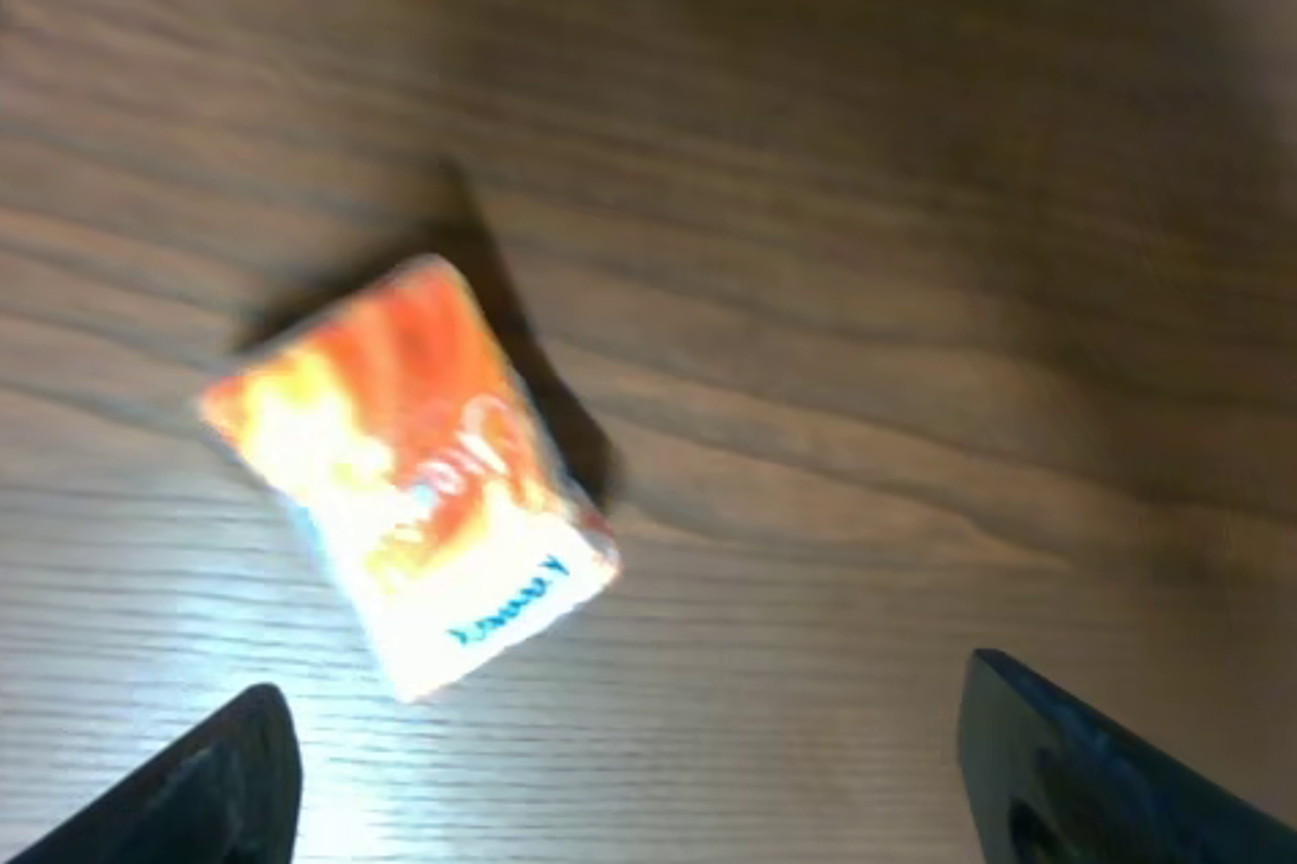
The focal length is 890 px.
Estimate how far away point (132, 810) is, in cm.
6.8
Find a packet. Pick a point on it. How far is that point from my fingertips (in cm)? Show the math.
Where the fingertips would meet: pixel (603, 751), depth ≈ 9.5 cm
Packet: pixel (380, 421), depth ≈ 15.4 cm
Ahead = object depth - fingertip depth = 15.4 - 9.5 = 5.9 cm
Right of the fingertips ≈ -3.9 cm
Down from the fingertips ≈ -3.6 cm
Distance = √(ahead² + right² + down²) = √(5.9² + (-3.9)² + (-3.6)²) = 7.9 cm
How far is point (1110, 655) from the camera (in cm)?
23.4
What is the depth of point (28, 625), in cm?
18.3
